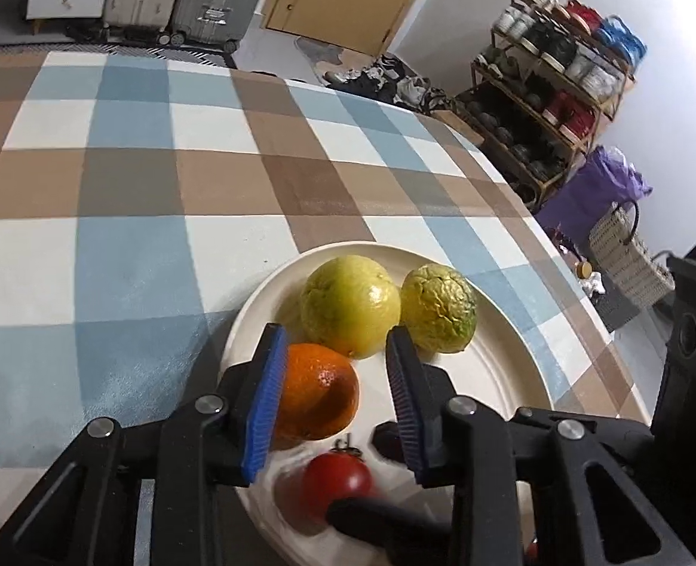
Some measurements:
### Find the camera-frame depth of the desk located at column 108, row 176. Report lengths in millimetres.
184

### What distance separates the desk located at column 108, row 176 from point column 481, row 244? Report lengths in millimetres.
314

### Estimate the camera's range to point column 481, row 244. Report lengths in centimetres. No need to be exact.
33

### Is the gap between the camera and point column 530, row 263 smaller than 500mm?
Yes.

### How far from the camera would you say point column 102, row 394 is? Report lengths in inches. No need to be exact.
5

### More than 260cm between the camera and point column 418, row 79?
No.

